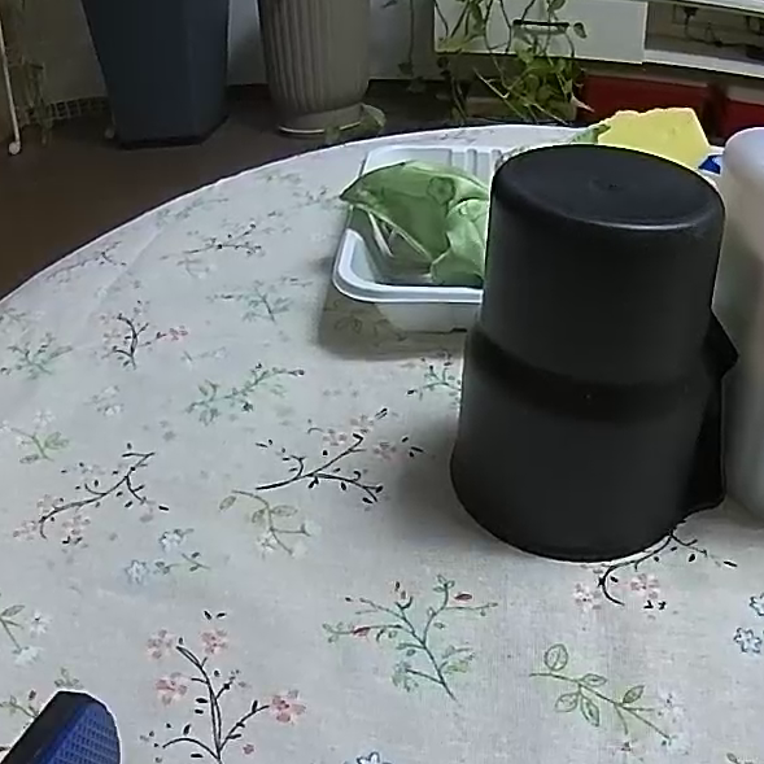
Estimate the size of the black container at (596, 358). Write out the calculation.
Actual span ≈ 12.9 cm
Opposite edges: (574, 559), (631, 152)
Span in the image = √((631 - 574)² + (559 - 152)²) = 411 px
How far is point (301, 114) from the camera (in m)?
1.81
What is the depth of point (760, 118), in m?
1.84
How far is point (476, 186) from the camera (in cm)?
33.6
